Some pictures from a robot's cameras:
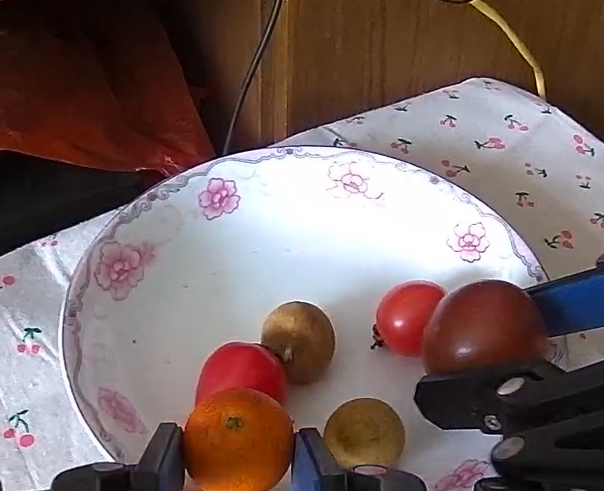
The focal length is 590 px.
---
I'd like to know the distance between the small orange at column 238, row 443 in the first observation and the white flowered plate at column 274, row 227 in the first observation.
around 0.139 m
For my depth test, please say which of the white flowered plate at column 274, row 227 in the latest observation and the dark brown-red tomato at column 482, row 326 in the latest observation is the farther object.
the white flowered plate
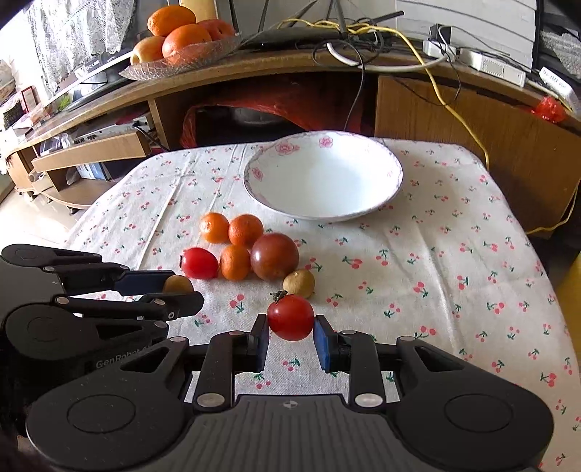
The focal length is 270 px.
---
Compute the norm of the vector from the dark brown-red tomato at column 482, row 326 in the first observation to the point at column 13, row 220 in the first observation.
around 0.284 m
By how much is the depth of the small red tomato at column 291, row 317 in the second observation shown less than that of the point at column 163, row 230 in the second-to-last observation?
0.109 m
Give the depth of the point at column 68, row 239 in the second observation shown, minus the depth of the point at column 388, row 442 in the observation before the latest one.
0.144 m
